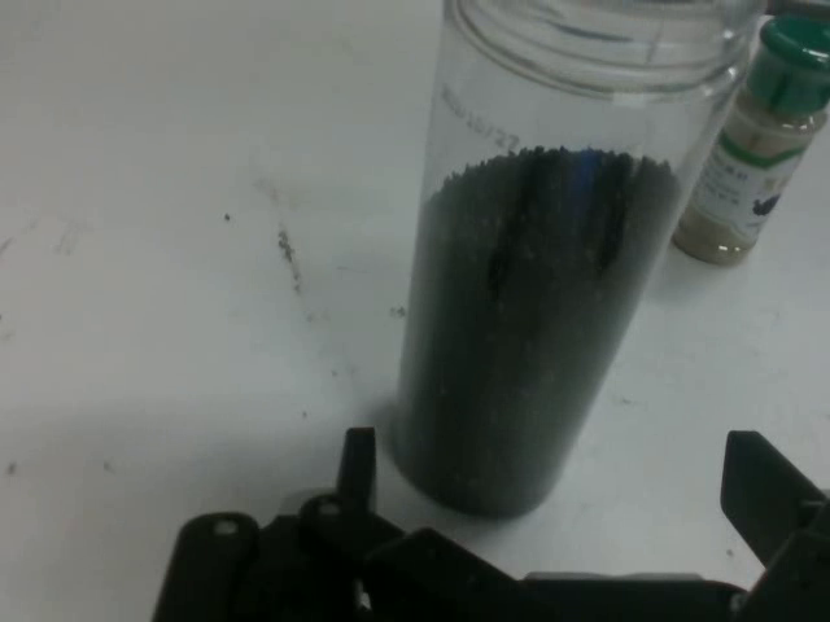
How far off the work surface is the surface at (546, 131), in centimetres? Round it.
15
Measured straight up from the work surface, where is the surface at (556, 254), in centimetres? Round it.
12
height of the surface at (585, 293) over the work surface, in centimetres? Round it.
11
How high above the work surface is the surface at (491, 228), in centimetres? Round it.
13
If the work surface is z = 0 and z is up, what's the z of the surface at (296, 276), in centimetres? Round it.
0
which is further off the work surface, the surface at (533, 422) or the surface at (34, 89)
surface at (533, 422)
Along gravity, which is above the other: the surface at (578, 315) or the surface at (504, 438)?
surface at (578, 315)
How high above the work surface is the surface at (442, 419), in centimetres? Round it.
5
